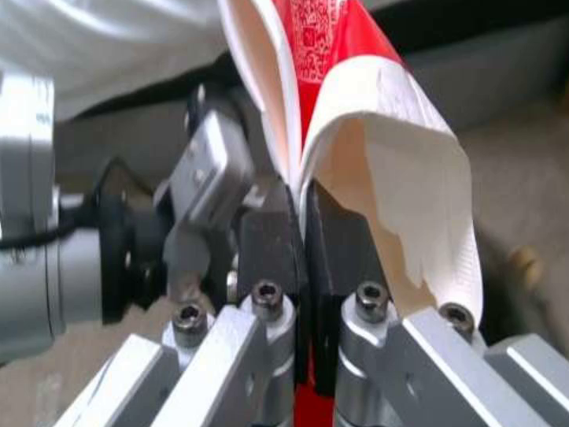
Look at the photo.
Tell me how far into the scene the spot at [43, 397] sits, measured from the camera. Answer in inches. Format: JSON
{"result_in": 28.8}
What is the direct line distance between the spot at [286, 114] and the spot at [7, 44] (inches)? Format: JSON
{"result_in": 26.4}
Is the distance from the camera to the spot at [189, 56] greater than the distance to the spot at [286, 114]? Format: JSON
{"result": true}
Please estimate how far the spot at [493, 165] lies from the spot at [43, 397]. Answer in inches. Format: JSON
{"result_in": 39.7}
